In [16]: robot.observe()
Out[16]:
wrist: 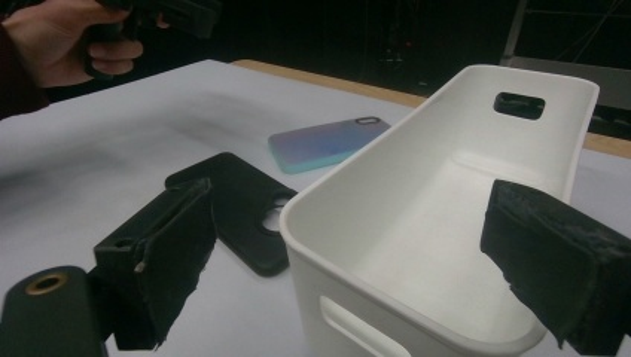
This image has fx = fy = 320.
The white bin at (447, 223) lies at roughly 10.3 inches from the camera.
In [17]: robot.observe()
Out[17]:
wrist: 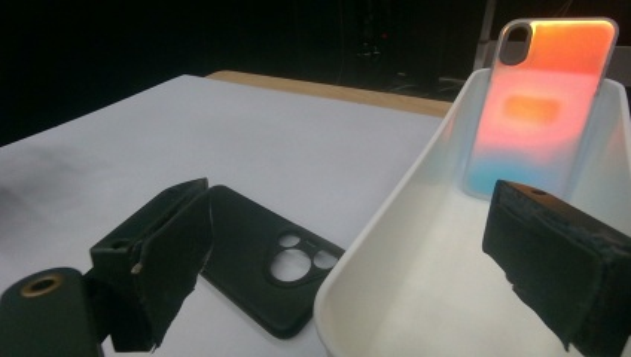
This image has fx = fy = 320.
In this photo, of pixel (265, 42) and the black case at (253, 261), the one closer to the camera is the black case at (253, 261).
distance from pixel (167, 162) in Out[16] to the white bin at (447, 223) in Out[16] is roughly 11.5 inches
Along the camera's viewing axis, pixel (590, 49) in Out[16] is 56.0 inches out.
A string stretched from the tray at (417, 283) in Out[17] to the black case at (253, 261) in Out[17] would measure 4.6 inches.
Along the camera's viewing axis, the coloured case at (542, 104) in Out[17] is 10.0 inches out.
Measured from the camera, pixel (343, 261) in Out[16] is 8.0 inches away.
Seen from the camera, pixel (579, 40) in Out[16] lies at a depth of 56.3 inches.
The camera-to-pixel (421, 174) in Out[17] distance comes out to 7.2 inches.
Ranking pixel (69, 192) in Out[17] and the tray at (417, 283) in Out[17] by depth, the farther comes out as pixel (69, 192) in Out[17].
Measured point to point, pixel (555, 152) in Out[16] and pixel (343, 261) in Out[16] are 8.5 inches apart.
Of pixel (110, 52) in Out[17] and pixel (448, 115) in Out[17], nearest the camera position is pixel (448, 115) in Out[17].
